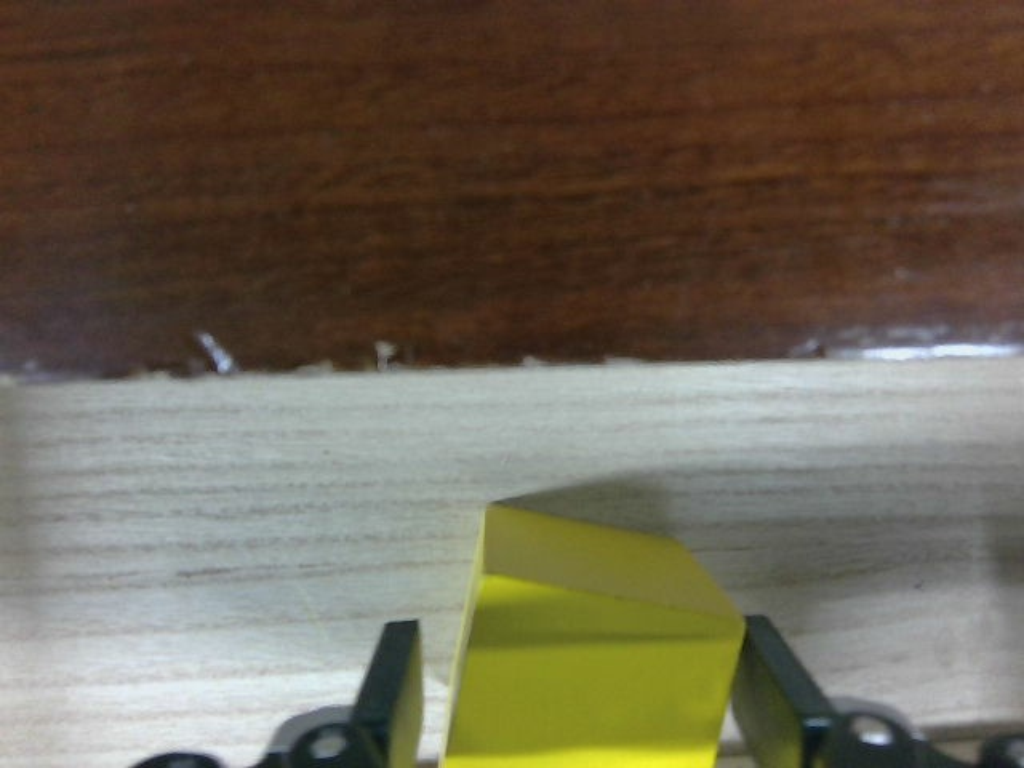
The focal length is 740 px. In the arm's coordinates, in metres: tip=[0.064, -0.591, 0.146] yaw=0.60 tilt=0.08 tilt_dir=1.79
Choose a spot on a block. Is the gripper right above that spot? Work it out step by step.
Block: at (599, 652)
Going straight down, the gripper lands at: (573, 652)
Error right in the image ~ 0.002 m
Error up in the image ~ 0.011 m
Image right, in the arm's axes = (cos(yaw), sin(yaw)) = (cos(0.60), sin(0.60)) = (0.825, 0.565)
Image up, in the arm's axes = (-sin(yaw), cos(yaw)) = (-0.565, 0.825)
Move = error right * image right + error up * image up = 0.002 * (0.825, 0.565) + 0.011 * (-0.565, 0.825) = (-0.005, 0.010) m
Target = tip + move = (0.064, -0.591) + (-0.005, 0.010) = (0.059, -0.581) m
Length of the move = sqrt((-0.005)**2 + 0.010**2) = 0.011 m
Lined up (within 0.02 m)? 0.011 < 0.02, so yes
